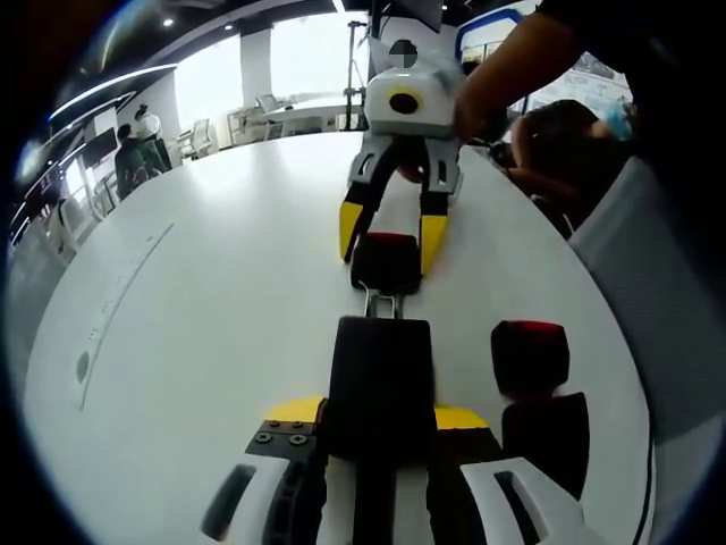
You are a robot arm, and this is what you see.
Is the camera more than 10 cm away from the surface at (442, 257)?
Yes.
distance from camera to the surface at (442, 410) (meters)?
Around 0.095 m.
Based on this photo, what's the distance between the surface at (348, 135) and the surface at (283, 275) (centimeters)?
Around 50.3 cm.
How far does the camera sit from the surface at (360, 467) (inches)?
Around 3.2 in.
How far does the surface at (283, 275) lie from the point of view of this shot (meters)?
Around 0.189 m.
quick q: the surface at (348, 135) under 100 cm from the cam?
Yes.
